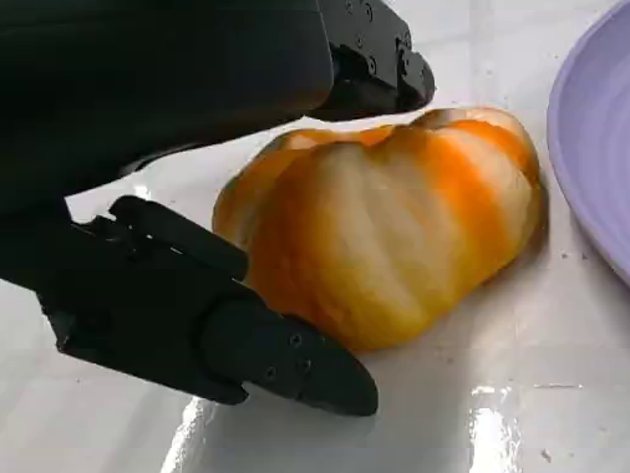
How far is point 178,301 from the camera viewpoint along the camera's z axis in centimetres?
9.2

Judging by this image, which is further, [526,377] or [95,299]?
[526,377]

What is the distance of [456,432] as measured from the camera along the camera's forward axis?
0.121 metres

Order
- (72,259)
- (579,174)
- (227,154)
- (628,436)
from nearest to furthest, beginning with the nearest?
(72,259) < (628,436) < (579,174) < (227,154)

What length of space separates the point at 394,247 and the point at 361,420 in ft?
0.160

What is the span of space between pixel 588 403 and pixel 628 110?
98 millimetres

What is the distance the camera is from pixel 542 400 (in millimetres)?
118

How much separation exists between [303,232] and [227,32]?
6.2 centimetres

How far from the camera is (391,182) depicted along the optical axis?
130mm

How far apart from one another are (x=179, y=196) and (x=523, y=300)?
17.3 centimetres

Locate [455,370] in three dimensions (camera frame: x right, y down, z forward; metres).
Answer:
(0.038, 0.037, 0.132)

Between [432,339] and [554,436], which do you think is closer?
[554,436]

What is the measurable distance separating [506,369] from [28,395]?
0.175m

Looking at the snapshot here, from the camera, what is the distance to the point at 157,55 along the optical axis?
66 millimetres

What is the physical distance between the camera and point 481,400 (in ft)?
0.407

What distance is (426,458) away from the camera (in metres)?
0.120

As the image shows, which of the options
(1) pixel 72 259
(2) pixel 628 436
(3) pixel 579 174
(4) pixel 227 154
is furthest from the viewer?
(4) pixel 227 154

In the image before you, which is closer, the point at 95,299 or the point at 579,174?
the point at 95,299

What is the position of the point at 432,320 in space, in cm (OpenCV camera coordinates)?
(3.3, 2.3, 13.4)

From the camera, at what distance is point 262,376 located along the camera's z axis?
0.334ft

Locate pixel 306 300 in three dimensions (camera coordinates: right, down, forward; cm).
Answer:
(-0.2, 1.7, 13.1)

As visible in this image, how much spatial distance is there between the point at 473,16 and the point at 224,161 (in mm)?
155

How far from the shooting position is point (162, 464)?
149 millimetres
